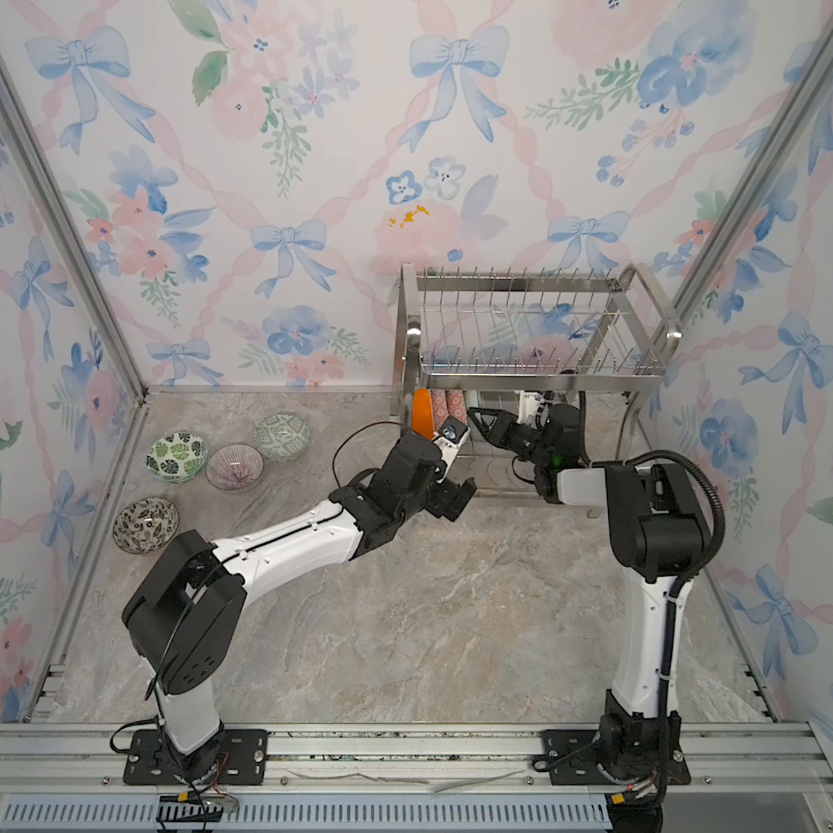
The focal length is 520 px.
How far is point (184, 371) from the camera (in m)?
1.232
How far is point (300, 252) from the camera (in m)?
1.008
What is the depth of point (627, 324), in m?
0.873
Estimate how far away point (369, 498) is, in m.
0.662
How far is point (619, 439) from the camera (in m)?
0.897
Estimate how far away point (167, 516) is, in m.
0.983
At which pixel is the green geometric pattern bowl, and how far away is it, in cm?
(278, 436), 111.8 cm
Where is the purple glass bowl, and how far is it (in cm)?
(234, 466), 106.6 cm
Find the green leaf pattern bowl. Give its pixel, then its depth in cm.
(175, 457), 108.5 cm
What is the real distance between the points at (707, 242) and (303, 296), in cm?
78.1
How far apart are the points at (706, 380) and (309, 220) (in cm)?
83.3
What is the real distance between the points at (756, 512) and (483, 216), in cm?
71.0
